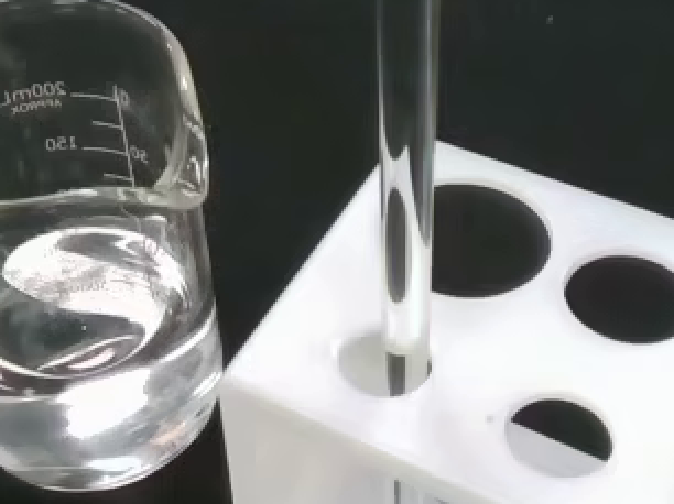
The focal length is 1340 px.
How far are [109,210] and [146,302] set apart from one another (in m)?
0.040

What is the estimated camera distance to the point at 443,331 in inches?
9.14

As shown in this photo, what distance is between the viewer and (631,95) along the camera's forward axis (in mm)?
403

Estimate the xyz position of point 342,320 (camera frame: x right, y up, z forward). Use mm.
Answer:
(1, -12, 234)

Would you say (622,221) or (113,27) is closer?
(622,221)

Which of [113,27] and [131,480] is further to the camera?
[131,480]

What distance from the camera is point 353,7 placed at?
43.5 cm

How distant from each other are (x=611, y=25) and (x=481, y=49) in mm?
42

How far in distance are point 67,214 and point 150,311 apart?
46 mm

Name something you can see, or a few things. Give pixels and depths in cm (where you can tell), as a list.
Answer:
- glass beaker (56,271)
- glass rod (406,73)
- white test tube rack (620,478): 21.3 cm

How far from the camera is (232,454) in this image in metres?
0.242

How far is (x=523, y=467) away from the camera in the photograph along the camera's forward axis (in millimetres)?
214

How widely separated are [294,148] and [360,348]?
0.168 m

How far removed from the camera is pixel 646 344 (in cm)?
23.1

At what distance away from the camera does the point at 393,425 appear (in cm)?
22.0

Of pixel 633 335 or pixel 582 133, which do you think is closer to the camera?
pixel 633 335

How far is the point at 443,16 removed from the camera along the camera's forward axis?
1.414 feet

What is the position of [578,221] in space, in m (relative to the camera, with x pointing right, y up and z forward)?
(0.044, 0.006, 0.250)
